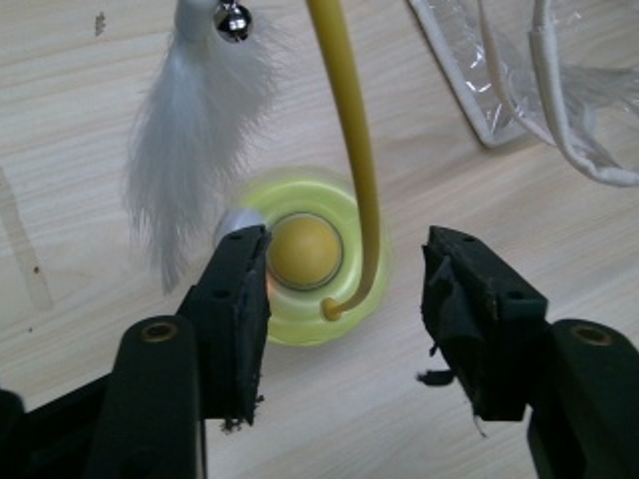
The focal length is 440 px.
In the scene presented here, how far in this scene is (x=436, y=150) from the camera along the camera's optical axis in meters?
0.289

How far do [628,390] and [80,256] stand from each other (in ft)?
0.827

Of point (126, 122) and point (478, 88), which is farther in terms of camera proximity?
point (478, 88)

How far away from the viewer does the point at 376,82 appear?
28.9cm

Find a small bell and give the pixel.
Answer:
(230, 18)

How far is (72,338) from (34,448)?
0.196 meters

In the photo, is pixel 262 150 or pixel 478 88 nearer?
pixel 262 150

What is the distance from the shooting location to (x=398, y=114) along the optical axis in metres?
0.288

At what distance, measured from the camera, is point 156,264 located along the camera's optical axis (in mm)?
247

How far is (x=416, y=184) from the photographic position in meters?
0.283

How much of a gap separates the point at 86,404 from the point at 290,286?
0.455ft

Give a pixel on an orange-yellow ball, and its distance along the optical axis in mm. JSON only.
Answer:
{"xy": [304, 248], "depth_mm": 197}

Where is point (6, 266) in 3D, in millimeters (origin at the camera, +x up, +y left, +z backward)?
(-15, 171, -232)

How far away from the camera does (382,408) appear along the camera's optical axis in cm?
25.4

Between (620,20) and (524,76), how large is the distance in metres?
0.109

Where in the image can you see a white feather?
(188, 140)

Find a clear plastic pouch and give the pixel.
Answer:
(588,90)

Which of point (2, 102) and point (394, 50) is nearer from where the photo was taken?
point (2, 102)

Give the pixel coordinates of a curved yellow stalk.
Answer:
[346, 110]

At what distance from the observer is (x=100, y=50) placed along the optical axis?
0.853 ft

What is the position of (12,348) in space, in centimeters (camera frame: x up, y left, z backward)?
(-5.8, 16.4, -22.6)

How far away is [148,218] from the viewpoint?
0.252 m
